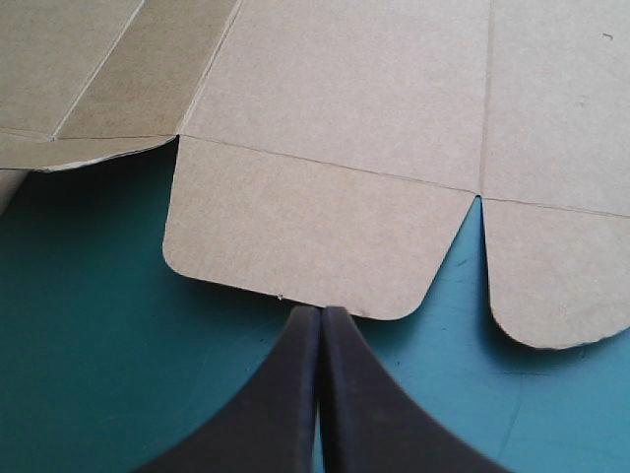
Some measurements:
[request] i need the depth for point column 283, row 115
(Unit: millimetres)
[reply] Roughly 333 millimetres.
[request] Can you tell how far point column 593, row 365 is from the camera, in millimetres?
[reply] Roughly 234 millimetres.
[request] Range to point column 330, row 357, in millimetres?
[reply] Roughly 94 millimetres.
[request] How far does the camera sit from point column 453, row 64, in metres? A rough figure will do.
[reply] Roughly 0.34 metres.
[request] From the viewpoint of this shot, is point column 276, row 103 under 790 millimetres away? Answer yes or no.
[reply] Yes.
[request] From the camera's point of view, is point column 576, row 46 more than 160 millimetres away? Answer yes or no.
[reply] Yes.
